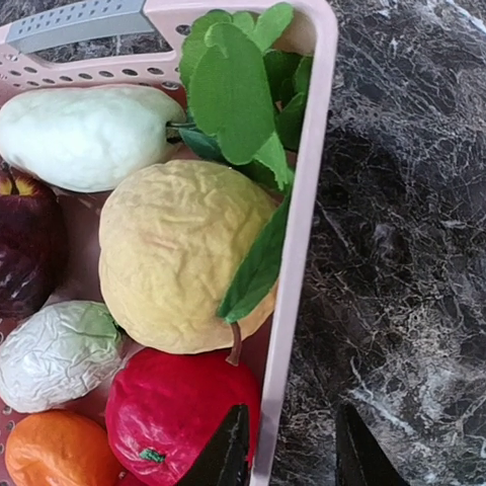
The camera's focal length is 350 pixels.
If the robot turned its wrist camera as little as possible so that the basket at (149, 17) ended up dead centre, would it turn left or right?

left

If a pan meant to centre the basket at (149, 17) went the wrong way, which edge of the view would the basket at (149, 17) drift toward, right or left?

left

